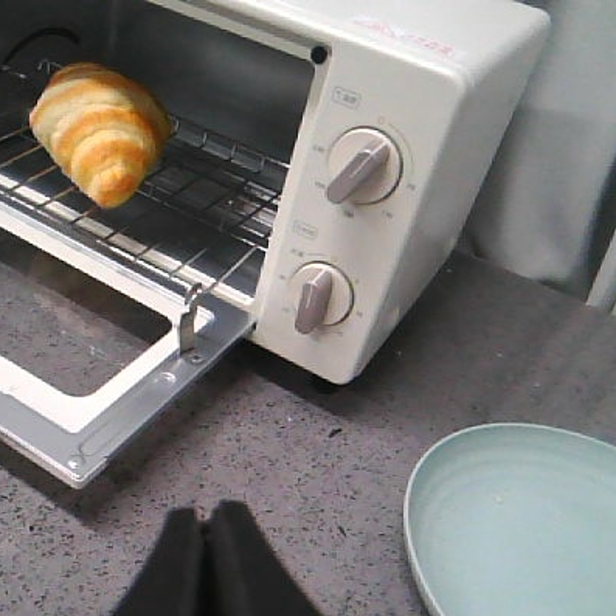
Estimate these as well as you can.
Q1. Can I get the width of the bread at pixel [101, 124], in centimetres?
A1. 8.1 centimetres

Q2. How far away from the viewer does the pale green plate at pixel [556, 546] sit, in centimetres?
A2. 39.3 centimetres

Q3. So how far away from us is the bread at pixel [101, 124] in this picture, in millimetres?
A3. 434 millimetres

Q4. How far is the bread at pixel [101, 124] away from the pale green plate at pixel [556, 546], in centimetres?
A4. 33.4 centimetres

